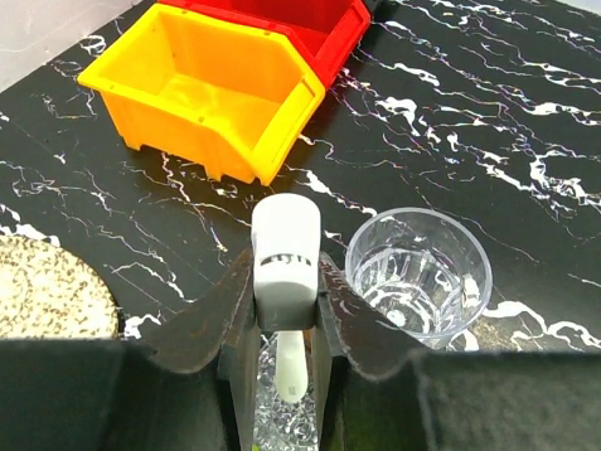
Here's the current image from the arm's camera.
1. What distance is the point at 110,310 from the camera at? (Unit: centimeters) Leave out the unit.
36.8
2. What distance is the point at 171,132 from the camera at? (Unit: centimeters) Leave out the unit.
41.7
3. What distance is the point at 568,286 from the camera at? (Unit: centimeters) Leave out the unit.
37.8
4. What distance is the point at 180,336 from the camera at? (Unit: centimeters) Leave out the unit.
8.2
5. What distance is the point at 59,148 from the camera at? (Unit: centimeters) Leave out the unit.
46.7
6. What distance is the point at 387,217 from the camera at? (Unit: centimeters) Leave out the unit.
30.6
